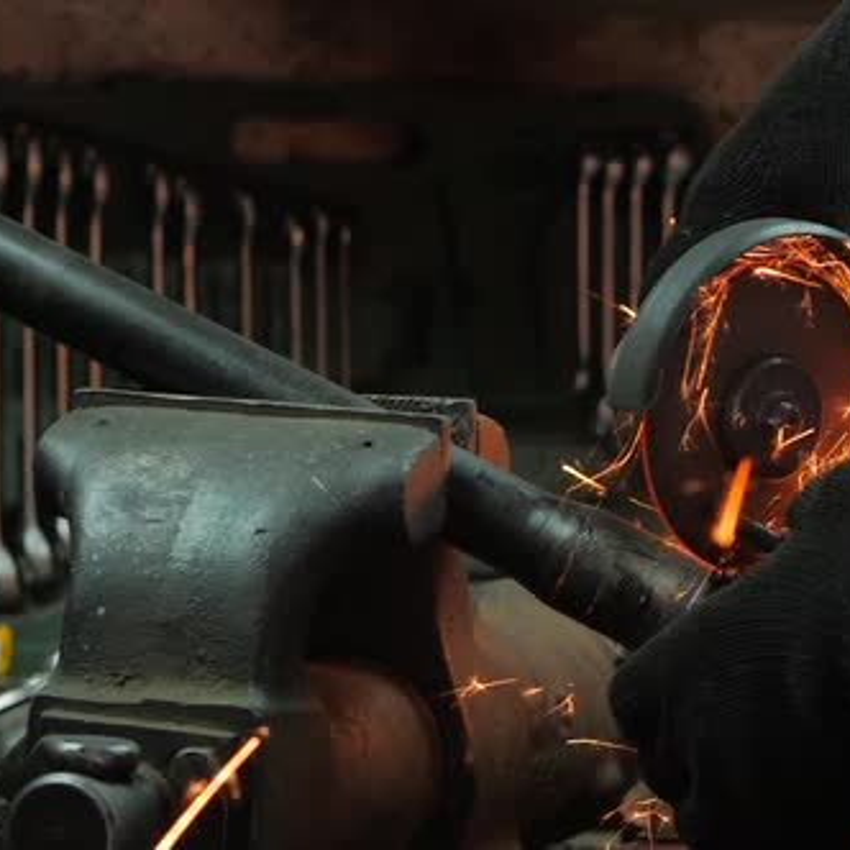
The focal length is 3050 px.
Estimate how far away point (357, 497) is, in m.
1.018
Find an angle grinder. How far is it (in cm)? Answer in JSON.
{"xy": [828, 336], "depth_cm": 107.2}
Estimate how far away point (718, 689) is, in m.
0.918
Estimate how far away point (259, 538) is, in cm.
100.0
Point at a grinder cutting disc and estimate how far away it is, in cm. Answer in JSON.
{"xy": [743, 385], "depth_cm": 104.7}
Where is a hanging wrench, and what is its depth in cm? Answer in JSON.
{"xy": [32, 403], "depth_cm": 204.5}
